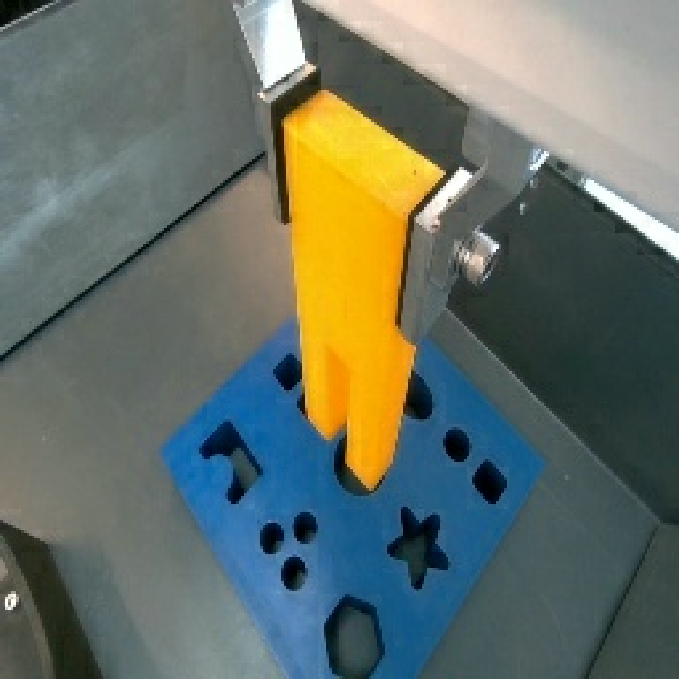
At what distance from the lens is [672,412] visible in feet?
1.060

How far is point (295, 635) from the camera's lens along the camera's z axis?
0.287m

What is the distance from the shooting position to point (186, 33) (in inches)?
20.28

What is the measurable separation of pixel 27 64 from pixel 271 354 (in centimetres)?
36.8

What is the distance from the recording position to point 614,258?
0.316 metres

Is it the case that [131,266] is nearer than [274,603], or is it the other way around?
[274,603]

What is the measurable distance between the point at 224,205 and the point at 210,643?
368mm

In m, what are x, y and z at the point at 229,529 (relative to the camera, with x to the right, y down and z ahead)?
(-0.079, 0.109, 0.316)

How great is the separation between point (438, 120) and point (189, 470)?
1.038 ft

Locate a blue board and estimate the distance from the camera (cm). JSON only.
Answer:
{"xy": [245, 446], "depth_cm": 35.2}

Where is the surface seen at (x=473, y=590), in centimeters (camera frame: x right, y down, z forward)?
(11.8, 15.7, 34.2)

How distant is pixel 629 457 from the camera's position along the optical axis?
1.192 ft

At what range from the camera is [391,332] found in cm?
14.4

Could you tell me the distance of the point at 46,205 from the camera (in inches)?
17.80

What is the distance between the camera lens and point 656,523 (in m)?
0.364

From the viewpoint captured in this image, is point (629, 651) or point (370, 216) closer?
point (370, 216)

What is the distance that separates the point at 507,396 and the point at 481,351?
44 mm

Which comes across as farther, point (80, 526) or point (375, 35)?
point (80, 526)
